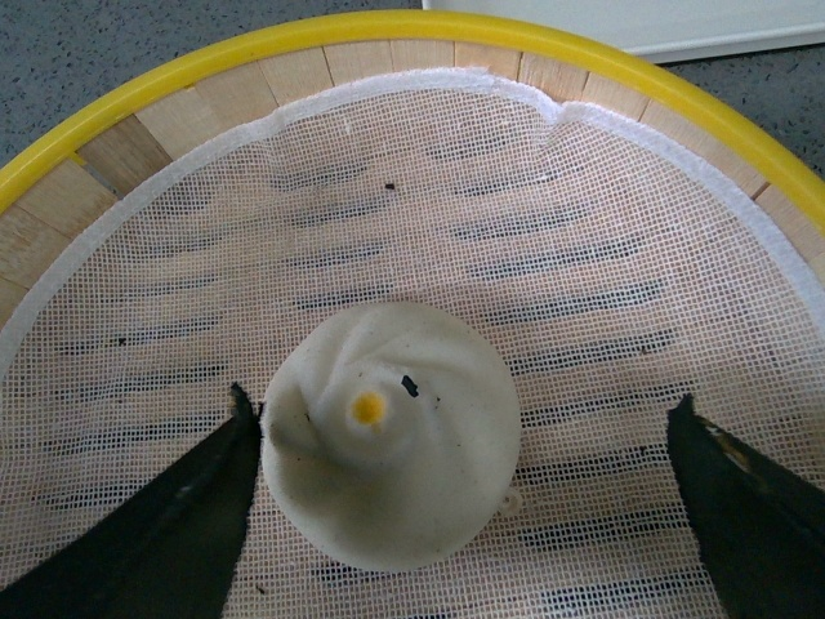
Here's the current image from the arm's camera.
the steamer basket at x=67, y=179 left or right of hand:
left
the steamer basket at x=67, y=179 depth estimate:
129 mm
